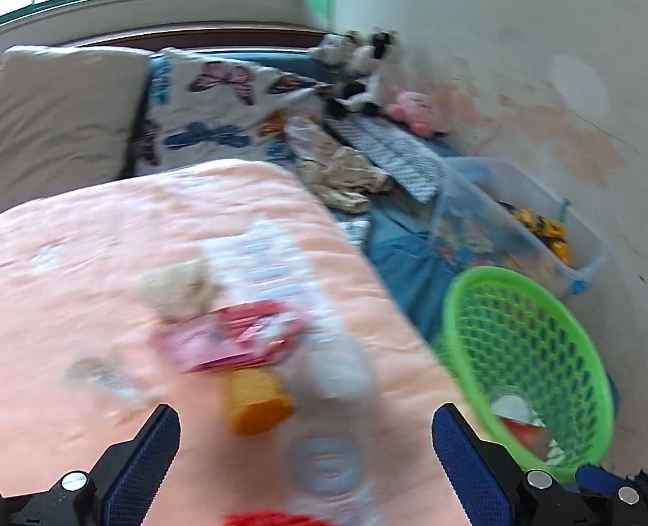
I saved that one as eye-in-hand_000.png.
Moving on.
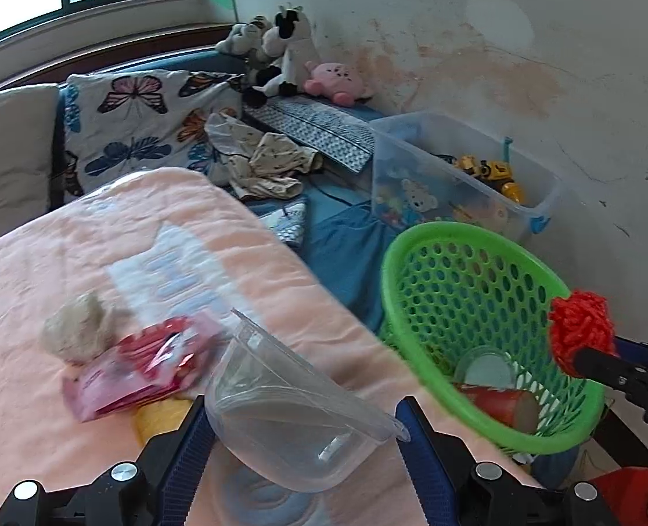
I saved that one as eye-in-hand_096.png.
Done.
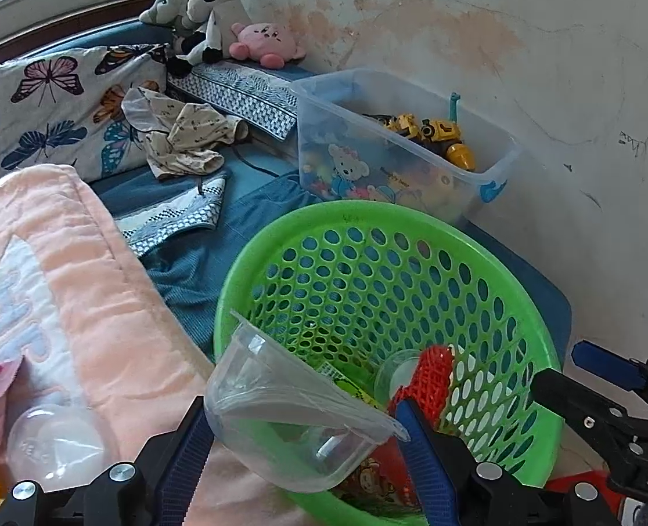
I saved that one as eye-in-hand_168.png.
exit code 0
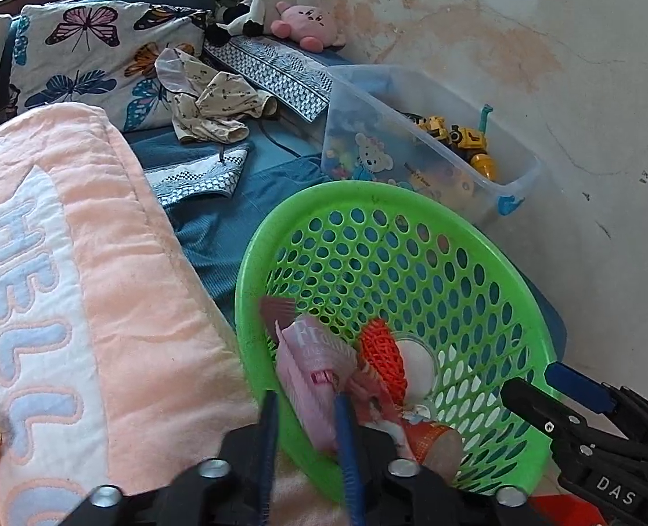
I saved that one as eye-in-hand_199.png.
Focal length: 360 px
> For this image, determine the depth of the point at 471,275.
Roughly 32.7 cm from the viewpoint.
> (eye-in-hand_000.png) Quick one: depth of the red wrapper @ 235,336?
I'd estimate 25.5 cm.
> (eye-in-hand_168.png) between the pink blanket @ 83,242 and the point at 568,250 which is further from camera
Farther: the point at 568,250
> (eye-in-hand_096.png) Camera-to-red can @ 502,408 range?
It's roughly 27.2 cm from the lens.
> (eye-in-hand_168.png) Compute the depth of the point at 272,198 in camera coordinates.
The depth is 78.0 cm.
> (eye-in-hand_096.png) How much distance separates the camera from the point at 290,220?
85.0 cm.
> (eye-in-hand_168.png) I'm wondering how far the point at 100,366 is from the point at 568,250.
~89.8 cm
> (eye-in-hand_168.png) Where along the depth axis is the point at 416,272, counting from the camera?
Its depth is about 34.4 cm.
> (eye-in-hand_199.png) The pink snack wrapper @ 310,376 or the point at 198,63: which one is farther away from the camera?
I'd go with the point at 198,63.
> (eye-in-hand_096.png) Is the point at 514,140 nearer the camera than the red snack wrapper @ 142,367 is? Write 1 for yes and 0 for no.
0
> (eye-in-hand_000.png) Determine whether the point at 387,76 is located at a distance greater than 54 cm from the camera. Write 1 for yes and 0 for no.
1
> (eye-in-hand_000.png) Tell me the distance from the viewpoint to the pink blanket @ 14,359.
Maybe 21.3 cm.
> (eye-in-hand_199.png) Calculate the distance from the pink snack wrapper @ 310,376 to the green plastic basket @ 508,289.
Somewhere around 24.2 cm.
